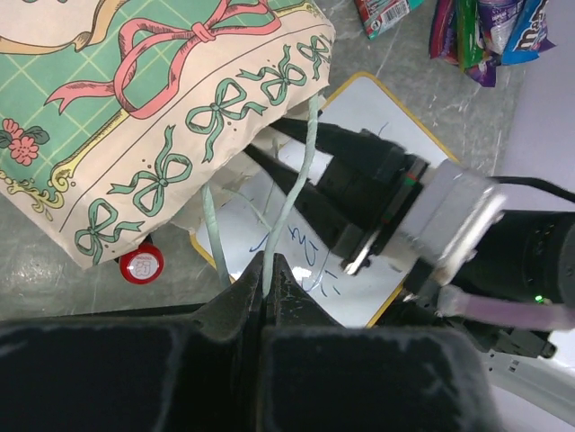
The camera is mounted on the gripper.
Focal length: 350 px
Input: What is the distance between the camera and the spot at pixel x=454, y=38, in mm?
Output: 515 mm
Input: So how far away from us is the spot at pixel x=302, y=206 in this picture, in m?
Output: 0.227 m
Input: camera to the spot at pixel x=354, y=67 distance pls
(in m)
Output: 0.464 m
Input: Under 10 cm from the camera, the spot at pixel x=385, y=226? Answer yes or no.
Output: no
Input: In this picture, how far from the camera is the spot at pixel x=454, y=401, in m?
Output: 0.030 m
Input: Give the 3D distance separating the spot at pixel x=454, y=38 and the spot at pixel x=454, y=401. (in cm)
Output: 60.8 cm
